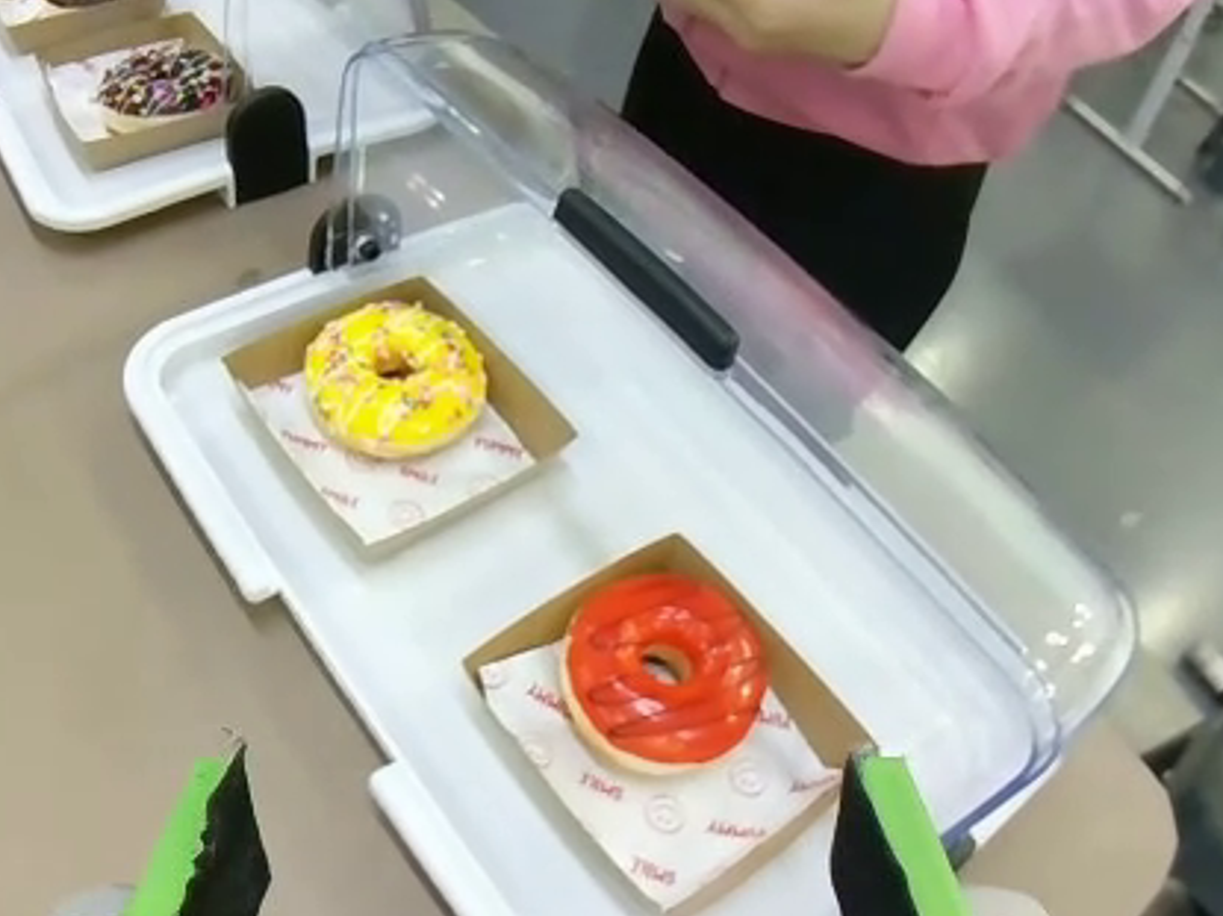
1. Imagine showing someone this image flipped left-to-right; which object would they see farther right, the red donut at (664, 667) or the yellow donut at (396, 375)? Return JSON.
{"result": "the yellow donut"}
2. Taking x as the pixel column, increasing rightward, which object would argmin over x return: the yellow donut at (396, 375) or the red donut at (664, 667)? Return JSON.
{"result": "the yellow donut"}
